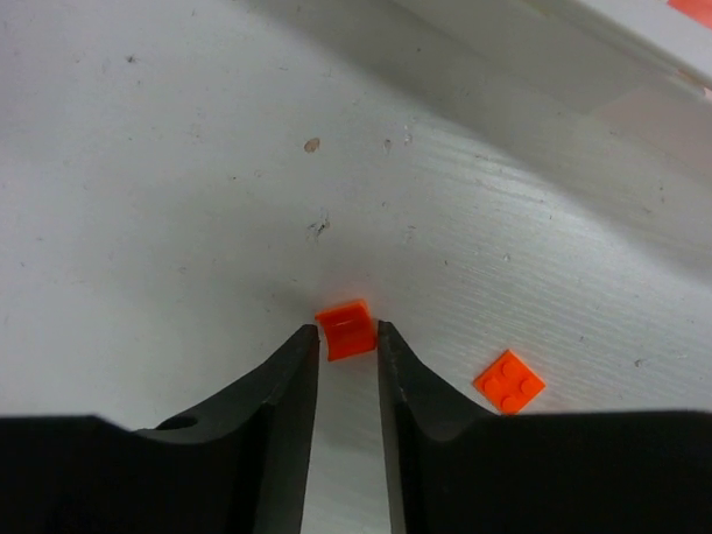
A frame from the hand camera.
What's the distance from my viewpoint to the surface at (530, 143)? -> approximately 13.9 centimeters
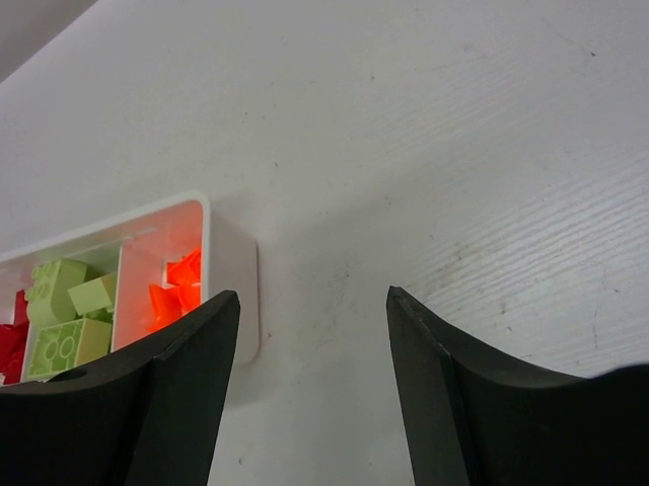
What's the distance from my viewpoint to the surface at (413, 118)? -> approximately 24.5 centimeters
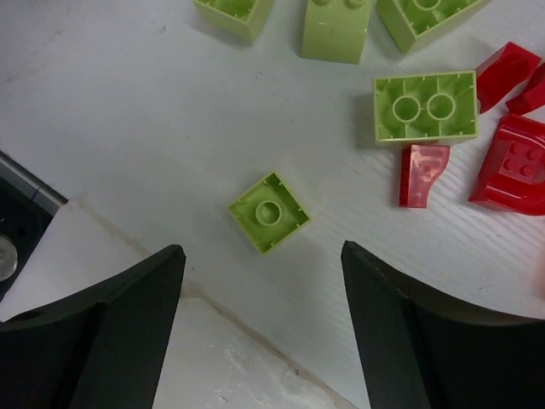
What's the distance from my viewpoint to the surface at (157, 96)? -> approximately 19.5 centimeters
